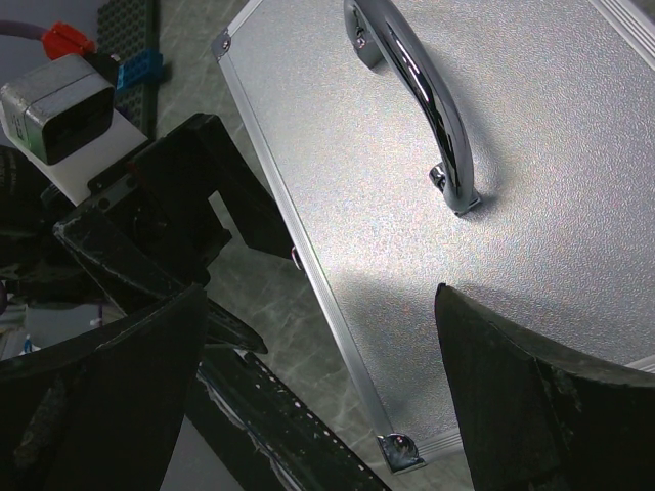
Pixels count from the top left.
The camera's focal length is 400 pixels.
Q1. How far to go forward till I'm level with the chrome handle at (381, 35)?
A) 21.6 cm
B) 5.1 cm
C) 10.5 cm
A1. B) 5.1 cm

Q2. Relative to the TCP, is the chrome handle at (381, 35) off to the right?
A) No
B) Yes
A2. B) Yes

